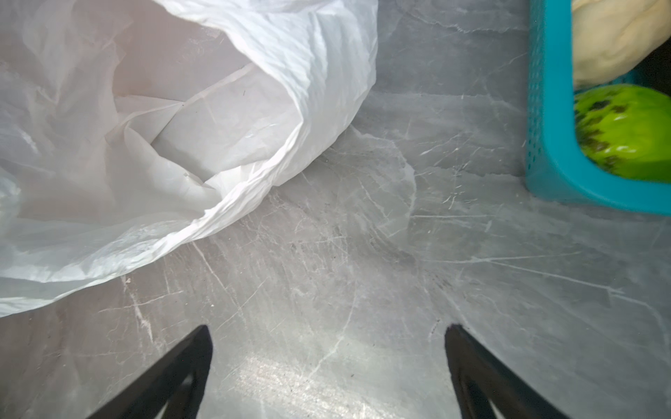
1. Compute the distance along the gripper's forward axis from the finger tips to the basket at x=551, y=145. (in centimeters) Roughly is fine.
approximately 5 centimeters
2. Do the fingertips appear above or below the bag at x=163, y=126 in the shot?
below
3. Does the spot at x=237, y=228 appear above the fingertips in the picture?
yes
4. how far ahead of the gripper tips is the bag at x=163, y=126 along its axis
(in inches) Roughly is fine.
approximately 12 inches
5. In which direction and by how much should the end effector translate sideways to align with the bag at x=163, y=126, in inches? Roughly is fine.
left: 10 inches
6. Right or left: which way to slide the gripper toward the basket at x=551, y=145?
right
